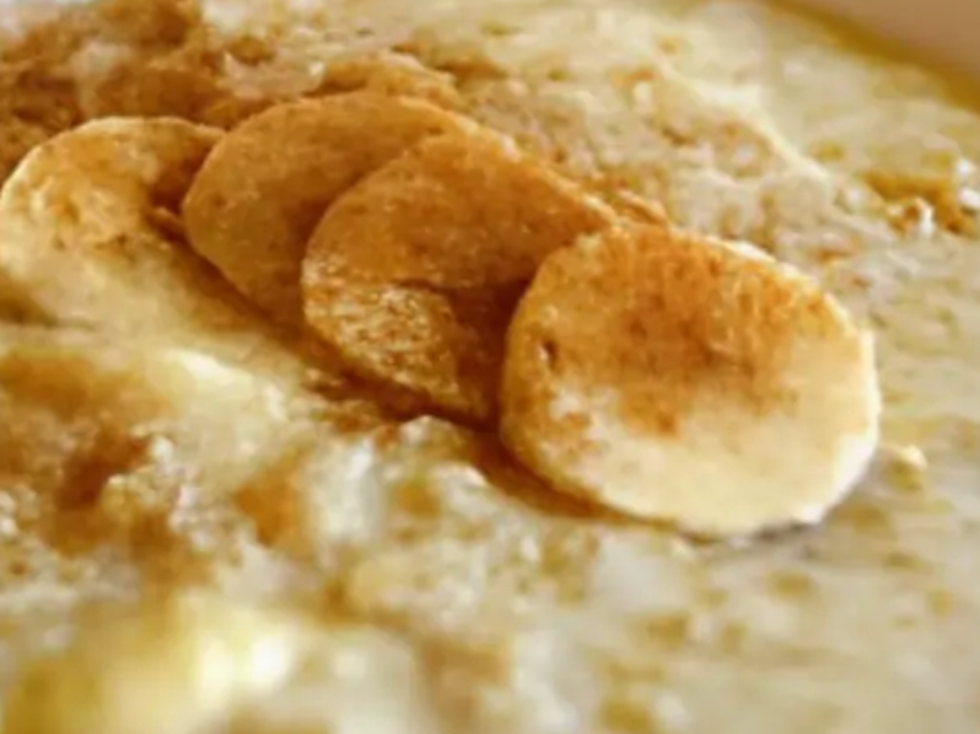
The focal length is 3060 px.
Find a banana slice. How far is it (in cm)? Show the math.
Location: (690, 383)
Edges: (511, 337), (876, 431)
Apparent size = √((876 - 511)² + (431 - 337)²) = 377 px
Physical size ≈ 3.3 cm
Depth = focal length · physical size / apparent size = 3060 · 3.3 / 377 = 26.8 cm
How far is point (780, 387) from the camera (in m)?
0.271
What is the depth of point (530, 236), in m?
0.284
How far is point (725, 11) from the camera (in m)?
0.346
